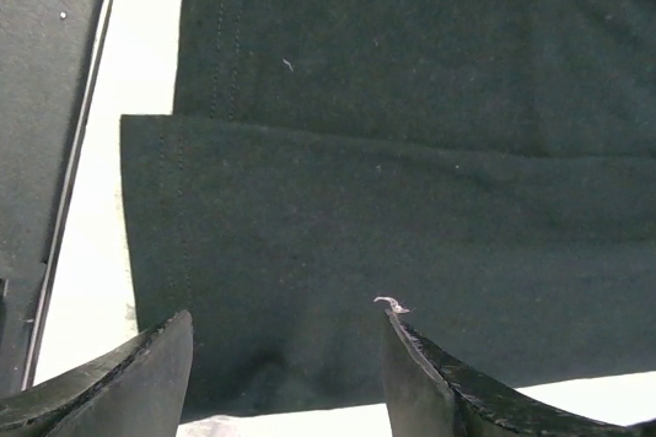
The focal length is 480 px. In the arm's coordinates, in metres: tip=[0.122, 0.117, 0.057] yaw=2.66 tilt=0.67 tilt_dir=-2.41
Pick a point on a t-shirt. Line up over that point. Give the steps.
T-shirt: pixel (391, 206)
Spot straight below the gripper: (259, 286)
Error right in the picture ≈ 0.056 m
Error up in the picture ≈ 0.029 m
Picture right, in the arm's axes = (cos(yaw), sin(yaw)) = (cos(2.66), sin(2.66)) = (-0.886, 0.463)
Picture up, in the arm's axes = (-sin(yaw), cos(yaw)) = (-0.463, -0.886)
Move = error right · picture right + error up · picture up = 0.056 · (-0.886, 0.463) + 0.029 · (-0.463, -0.886) = (-0.063, 0.000) m
Goal = tip + move = (0.122, 0.117) + (-0.063, 0.000) = (0.059, 0.117) m
Distance to move = √((-0.063)² + 0.000²) = 0.063 m
Lined up before moving (within 0.02 m)? 0.063 ≥ 0.02, so no
